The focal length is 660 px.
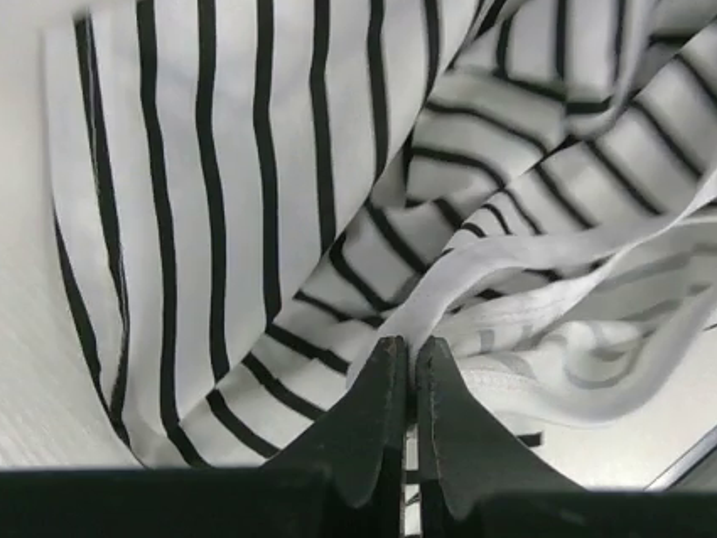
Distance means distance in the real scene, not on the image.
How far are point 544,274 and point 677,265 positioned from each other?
0.06 meters

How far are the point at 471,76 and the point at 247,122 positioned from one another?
3.00 inches

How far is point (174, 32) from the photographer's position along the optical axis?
0.22 m

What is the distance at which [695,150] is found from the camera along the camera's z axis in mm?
198

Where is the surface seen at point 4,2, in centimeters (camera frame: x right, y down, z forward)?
(-10.6, -8.0, 20.6)

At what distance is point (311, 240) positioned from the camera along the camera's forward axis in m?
0.21

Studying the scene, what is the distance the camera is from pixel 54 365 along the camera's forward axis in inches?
8.62

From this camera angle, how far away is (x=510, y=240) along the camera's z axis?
0.620ft

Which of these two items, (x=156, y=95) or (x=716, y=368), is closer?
(x=156, y=95)

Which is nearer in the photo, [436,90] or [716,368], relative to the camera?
[436,90]

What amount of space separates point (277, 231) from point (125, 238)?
5.0 cm

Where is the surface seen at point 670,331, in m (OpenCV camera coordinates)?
(0.098, 0.020, 0.200)

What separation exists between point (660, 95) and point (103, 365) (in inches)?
7.89

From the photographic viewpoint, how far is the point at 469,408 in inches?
3.97

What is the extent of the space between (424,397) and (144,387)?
0.15 m

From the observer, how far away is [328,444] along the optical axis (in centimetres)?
8.8

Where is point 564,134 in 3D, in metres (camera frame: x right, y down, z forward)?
(0.067, -0.044, 0.211)

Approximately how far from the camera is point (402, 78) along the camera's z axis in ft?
0.69

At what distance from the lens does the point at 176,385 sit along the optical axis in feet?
0.72

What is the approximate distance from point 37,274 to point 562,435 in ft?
0.69
